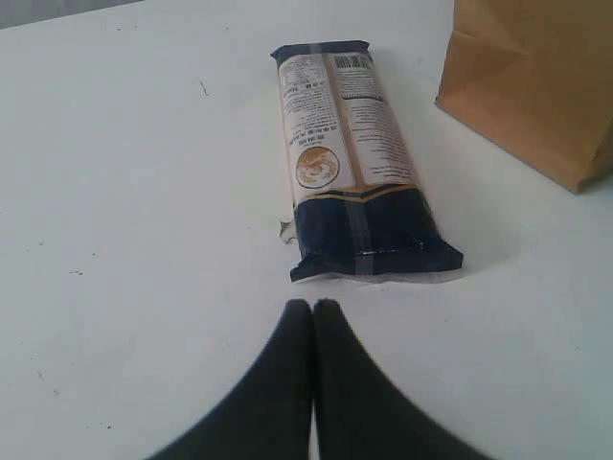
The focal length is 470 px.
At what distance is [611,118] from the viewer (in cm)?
28.9

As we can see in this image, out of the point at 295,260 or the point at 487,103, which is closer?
the point at 295,260

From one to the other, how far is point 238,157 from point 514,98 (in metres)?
0.214

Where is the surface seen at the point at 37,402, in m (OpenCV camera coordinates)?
(-0.138, 0.100, 0.246)

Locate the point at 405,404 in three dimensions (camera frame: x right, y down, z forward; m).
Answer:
(0.016, 0.030, 0.073)

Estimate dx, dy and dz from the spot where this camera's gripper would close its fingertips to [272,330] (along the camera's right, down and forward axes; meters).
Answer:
(-0.020, 0.037, 0.146)

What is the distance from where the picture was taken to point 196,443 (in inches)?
2.44

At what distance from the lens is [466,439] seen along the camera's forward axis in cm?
21.8

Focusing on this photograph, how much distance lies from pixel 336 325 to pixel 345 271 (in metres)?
0.177

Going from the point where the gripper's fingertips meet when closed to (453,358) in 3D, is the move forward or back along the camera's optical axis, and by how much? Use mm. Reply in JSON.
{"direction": "forward", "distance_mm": 128}

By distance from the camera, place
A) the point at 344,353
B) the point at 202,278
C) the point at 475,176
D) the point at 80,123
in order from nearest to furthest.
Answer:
the point at 344,353 → the point at 202,278 → the point at 475,176 → the point at 80,123

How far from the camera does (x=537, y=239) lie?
0.304m

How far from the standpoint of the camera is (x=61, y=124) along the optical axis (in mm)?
431

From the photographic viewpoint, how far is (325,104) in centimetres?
37.6

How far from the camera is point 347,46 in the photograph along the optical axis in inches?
17.96

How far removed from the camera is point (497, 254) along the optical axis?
0.297m

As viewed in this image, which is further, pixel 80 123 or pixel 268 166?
pixel 80 123

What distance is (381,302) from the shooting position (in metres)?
0.276

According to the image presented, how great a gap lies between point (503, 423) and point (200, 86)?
378 mm

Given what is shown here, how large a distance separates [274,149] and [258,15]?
10.26 inches

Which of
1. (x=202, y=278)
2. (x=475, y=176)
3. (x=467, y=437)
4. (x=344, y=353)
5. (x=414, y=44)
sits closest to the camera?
(x=344, y=353)

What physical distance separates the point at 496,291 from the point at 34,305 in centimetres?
27.7

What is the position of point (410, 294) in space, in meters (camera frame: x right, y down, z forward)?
(0.062, 0.051, 0.279)

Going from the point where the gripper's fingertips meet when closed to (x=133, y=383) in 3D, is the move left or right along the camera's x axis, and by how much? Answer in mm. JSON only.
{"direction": "left", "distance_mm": 91}

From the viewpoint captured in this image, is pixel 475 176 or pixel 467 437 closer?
pixel 467 437

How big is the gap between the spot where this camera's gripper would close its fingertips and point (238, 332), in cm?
15.7

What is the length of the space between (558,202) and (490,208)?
0.152 ft
